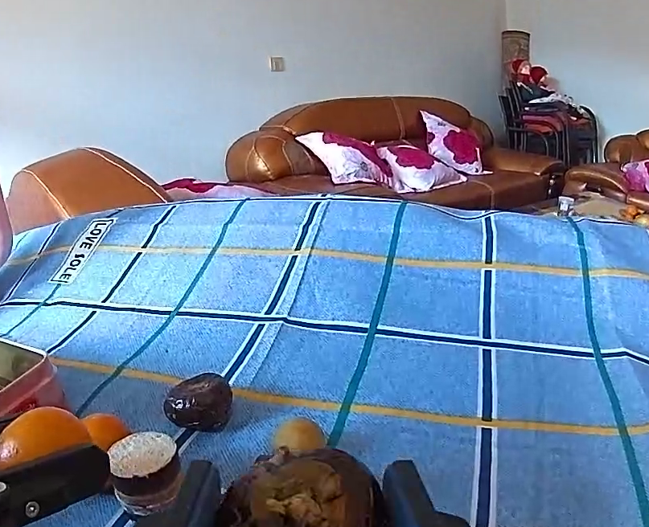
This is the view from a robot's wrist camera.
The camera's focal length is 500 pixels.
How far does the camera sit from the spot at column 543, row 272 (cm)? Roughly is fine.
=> Somewhere near 35 cm.
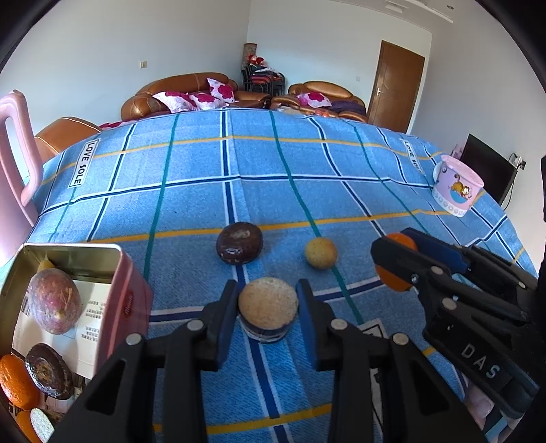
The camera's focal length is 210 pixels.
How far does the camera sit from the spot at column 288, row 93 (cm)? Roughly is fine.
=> Somewhere near 308 cm.
